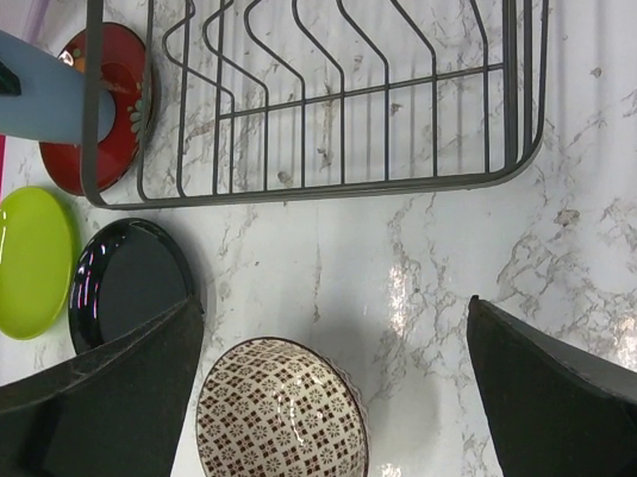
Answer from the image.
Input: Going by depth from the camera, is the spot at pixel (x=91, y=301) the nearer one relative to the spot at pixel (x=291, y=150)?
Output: nope
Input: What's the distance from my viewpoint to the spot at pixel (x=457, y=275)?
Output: 281 millimetres
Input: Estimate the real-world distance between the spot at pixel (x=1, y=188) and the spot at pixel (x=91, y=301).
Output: 210 millimetres
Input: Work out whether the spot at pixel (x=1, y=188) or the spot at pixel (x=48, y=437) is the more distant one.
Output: the spot at pixel (x=1, y=188)
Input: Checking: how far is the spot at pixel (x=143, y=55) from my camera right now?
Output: 407 millimetres
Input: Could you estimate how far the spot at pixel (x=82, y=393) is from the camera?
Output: 82 millimetres
